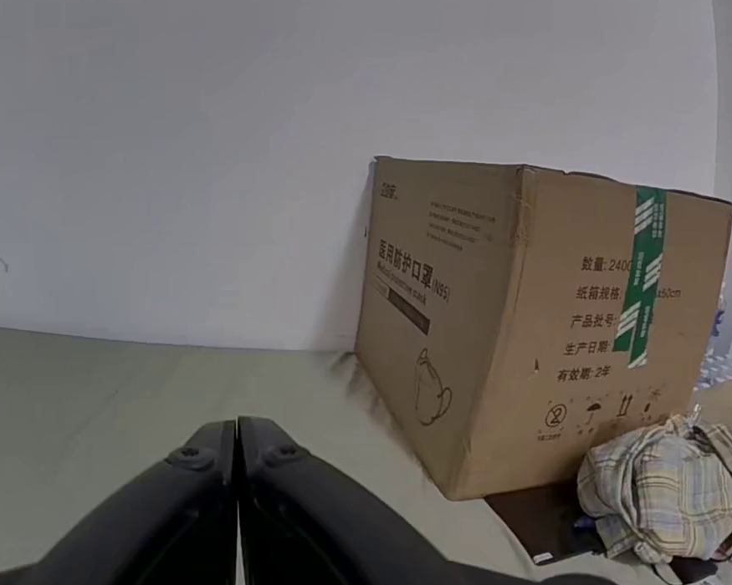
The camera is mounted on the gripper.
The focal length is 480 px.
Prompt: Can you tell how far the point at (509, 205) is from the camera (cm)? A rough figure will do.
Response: It's roughly 62 centimetres from the lens.

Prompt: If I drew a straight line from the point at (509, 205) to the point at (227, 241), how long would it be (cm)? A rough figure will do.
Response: Looks like 71 centimetres.

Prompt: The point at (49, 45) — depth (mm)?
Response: Depth: 827 millimetres.

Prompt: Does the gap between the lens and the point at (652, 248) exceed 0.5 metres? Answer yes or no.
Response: Yes

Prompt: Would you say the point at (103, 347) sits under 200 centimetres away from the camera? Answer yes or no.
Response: Yes

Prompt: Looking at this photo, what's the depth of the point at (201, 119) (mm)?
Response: 993 millimetres, roughly.

